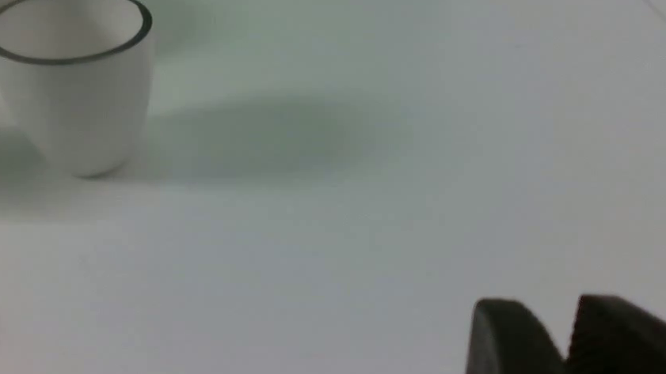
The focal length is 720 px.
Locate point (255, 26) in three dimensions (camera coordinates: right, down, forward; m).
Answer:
(-0.056, -0.117, 0.515)

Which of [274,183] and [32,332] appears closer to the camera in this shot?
[32,332]

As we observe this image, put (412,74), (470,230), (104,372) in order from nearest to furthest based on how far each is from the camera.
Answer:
(104,372) < (470,230) < (412,74)

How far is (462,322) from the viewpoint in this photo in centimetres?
30.7

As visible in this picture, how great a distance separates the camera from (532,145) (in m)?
0.41

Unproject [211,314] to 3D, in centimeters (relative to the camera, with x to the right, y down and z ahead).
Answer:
(-5.2, 5.4, 30.3)

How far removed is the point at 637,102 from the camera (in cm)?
45.6

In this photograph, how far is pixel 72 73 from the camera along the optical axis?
31.0 centimetres

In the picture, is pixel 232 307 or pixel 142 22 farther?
pixel 142 22

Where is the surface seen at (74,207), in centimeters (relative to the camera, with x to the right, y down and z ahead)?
(-12.8, 1.0, 35.0)

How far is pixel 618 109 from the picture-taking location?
1.471 feet

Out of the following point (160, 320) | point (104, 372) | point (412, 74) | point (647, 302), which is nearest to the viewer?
point (104, 372)

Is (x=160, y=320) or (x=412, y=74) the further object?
(x=412, y=74)

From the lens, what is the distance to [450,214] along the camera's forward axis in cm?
36.3

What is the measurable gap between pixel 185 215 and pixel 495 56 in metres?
0.26

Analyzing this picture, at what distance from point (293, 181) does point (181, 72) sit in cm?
13.4

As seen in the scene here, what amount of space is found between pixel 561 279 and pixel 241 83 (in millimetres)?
228

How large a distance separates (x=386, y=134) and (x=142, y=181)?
140mm

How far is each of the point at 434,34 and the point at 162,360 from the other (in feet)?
1.07

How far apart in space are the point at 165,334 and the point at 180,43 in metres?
0.26

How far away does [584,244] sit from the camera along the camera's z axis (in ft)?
1.15

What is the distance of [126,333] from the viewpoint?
29.2 centimetres

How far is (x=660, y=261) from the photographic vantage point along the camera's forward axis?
0.34 m
